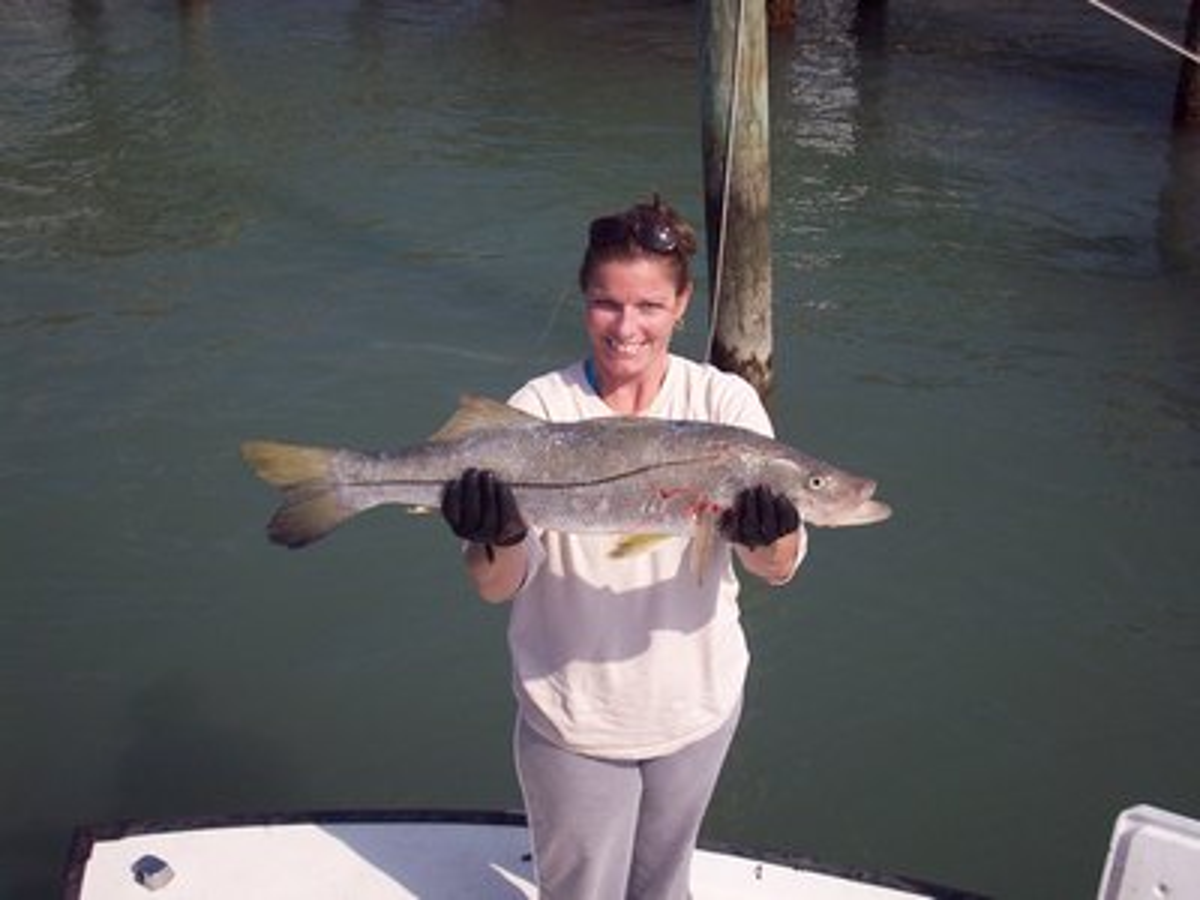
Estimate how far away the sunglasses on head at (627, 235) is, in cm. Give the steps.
Opposite edges: (587, 229), (678, 234)
Actual size ~ 12.7 cm
Size in pixels = sqrt((678 - 587)**2 + (234 - 229)**2) = 91 px
Focal length ~ 1870 px
Depth = focal length * actual size / size in pixels = 1870 * 12.7 / 91 = 261.0 cm
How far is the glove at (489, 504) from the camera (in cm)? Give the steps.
Opposite edges: (440, 508), (518, 508)
Actual size ~ 9.6 cm
Size in pixels = 518 - 440 = 78 px
Depth = focal length * actual size / size in pixels = 1870 * 9.6 / 78 = 230.2 cm
